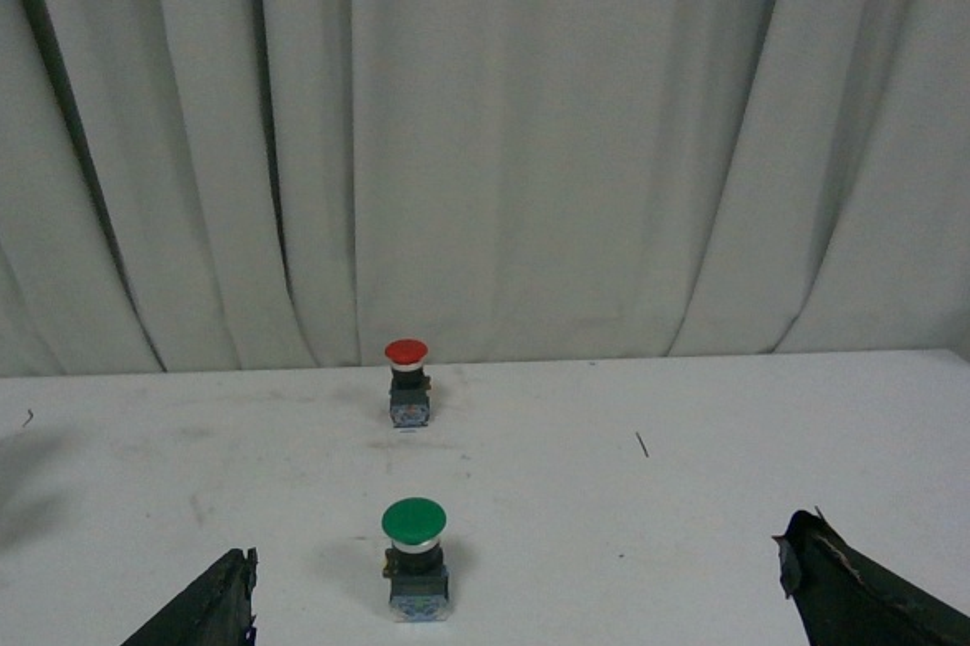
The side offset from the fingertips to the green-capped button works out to 2.5 cm left.
